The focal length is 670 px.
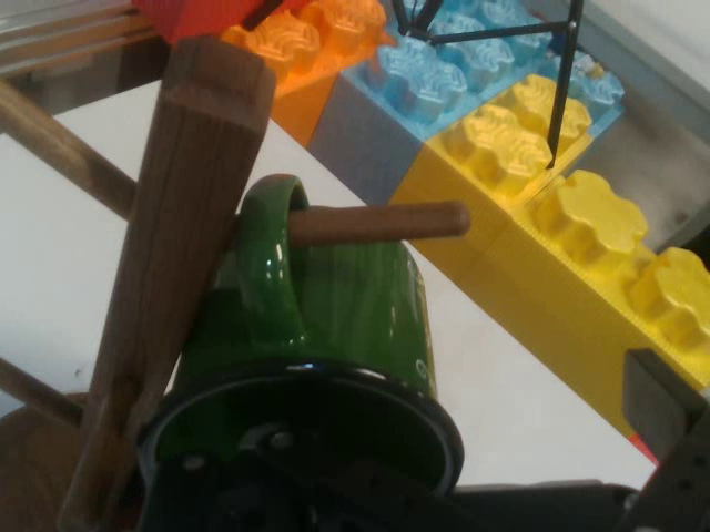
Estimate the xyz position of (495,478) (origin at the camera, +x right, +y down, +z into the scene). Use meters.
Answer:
(0.099, 0.151, 0.478)

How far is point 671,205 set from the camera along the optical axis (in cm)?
210.1

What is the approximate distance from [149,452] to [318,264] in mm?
67

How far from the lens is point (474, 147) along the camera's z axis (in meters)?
0.888

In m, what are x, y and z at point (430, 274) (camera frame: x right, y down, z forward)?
(0.064, 0.008, 0.573)

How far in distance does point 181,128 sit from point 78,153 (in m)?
0.035

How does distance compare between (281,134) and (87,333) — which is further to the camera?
(281,134)

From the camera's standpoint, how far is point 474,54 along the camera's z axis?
1.038 meters

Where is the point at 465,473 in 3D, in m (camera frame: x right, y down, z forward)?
(0.076, 0.146, 0.470)

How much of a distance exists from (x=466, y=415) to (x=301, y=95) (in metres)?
0.551

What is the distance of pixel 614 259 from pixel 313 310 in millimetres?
743

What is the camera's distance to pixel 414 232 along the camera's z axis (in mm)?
169

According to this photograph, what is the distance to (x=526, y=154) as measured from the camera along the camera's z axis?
0.903 metres

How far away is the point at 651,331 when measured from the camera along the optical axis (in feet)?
2.708

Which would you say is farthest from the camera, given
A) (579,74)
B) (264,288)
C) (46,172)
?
(579,74)

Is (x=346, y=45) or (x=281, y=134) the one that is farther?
(x=346, y=45)

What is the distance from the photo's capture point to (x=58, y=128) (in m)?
0.158

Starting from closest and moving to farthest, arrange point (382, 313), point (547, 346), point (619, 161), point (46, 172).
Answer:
1. point (382, 313)
2. point (46, 172)
3. point (547, 346)
4. point (619, 161)

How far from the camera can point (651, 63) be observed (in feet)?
3.841

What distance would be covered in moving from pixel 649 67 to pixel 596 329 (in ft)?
1.877

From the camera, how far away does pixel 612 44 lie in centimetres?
119.6

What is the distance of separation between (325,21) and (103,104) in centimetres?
47.5

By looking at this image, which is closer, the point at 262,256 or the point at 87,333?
the point at 262,256
